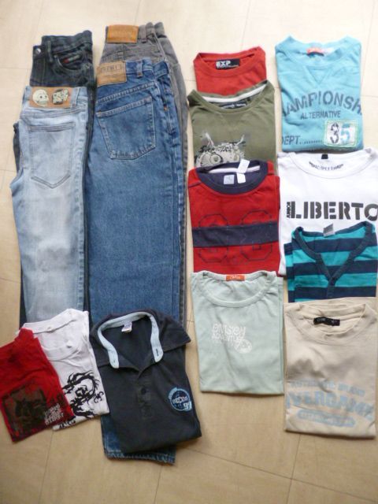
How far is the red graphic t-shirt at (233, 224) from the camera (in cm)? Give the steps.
Endpoints: (233, 163), (233, 275)
Physical size ≈ 27.3 cm
Size in pixels = 275 - 163 = 112 px
Focal length ≈ 350 px
Depth = focal length · physical size / size in pixels = 350 · 27.3 / 112 = 85.3 cm
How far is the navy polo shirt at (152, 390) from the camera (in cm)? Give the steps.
Endpoints: (132, 312), (167, 448)
Physical size ≈ 33.3 cm
Size in pixels = √((167 - 132)² + (448 - 312)²) = 140 px
Depth = focal length · physical size / size in pixels = 350 · 33.3 / 140 = 83.2 cm
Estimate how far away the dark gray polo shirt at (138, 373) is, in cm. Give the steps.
Endpoints: (132, 312), (167, 448)
Physical size ≈ 33.3 cm
Size in pixels = √((167 - 132)² + (448 - 312)²) = 140 px
Depth = focal length · physical size / size in pixels = 350 · 33.3 / 140 = 83.2 cm
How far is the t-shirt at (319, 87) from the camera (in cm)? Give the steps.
Endpoints: (320, 43), (321, 152)
Physical size ≈ 26.5 cm
Size in pixels = √((321 - 320)² + (152 - 43)²) = 109 px
Depth = focal length · physical size / size in pixels = 350 · 26.5 / 109 = 85.1 cm
